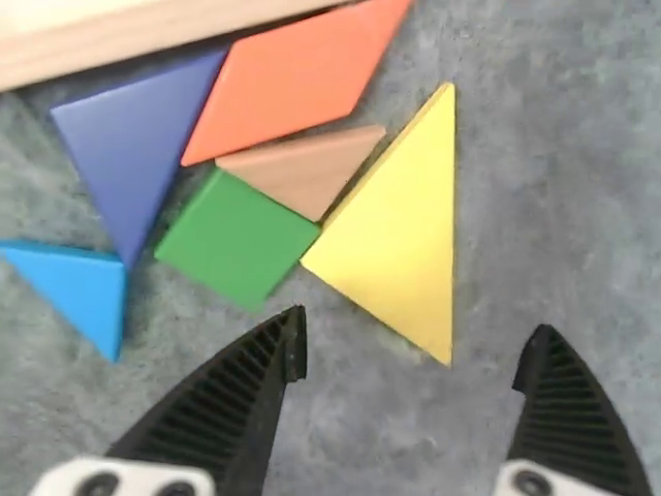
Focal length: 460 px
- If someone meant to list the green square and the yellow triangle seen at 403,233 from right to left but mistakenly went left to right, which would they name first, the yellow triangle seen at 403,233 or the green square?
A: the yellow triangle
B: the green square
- B
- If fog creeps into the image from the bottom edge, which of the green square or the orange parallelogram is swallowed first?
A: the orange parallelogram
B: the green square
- B
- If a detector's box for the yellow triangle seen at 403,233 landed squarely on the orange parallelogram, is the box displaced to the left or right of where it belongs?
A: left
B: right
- A
